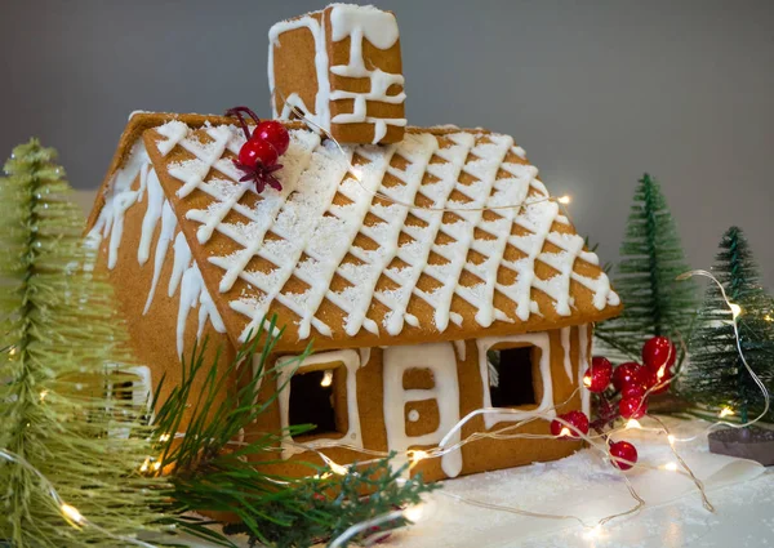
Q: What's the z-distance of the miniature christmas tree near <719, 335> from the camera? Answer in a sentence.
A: From the lens, the miniature christmas tree near <719, 335> is about 52.7 cm away.
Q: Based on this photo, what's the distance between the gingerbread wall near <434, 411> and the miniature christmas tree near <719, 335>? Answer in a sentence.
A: The gingerbread wall near <434, 411> and the miniature christmas tree near <719, 335> sit about 12.5 cm from each other.
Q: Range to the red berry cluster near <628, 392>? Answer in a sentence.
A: Looking through the camera, the red berry cluster near <628, 392> is about 52.5 cm away.
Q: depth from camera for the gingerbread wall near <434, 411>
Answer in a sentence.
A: From the viewpoint of this photo, the gingerbread wall near <434, 411> is 50.1 cm away.
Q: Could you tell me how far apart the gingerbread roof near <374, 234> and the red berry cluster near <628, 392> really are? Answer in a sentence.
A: Between the gingerbread roof near <374, 234> and the red berry cluster near <628, 392>, the distance is 12.5 cm.
